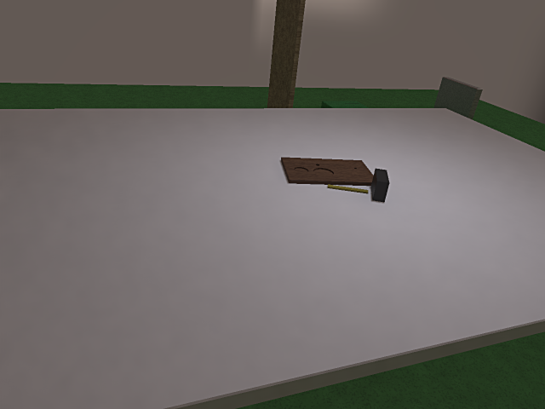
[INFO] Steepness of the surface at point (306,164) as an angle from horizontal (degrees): 2 deg
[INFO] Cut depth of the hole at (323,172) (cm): 0.4 cm
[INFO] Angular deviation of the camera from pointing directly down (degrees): 61 deg
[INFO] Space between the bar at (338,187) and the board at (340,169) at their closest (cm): 0.6 cm
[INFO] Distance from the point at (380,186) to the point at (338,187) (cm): 9.7 cm
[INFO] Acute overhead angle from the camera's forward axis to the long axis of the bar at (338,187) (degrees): 86 deg
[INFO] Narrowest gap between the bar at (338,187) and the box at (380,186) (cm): 0.8 cm
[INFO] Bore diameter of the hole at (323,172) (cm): 5.1 cm
